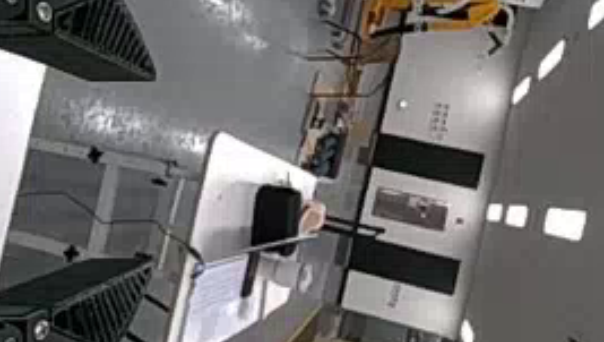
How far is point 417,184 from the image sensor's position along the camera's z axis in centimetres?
980.1

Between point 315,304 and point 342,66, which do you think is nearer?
point 342,66

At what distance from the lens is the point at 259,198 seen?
1.53 metres

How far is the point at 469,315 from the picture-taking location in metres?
8.92

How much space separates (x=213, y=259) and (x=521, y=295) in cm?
565.6

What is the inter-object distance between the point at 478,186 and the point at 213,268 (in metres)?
8.99

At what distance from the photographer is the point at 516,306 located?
5.98 metres

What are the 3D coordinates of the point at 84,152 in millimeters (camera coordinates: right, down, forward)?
(-585, -49, 1335)

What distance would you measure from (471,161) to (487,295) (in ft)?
9.04

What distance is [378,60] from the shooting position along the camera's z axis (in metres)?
4.52

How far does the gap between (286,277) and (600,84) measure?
458.2 centimetres

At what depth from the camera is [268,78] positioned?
3.53 m

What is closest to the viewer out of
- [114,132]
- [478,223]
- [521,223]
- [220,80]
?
[114,132]

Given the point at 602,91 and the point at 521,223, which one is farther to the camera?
the point at 521,223

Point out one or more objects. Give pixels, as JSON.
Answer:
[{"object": "orange arm-like machine", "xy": [392, 12]}]

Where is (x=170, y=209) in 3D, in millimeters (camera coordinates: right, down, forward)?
(-621, 183, 2345)

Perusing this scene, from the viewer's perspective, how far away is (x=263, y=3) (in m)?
3.12

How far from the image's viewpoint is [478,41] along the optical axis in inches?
367.85
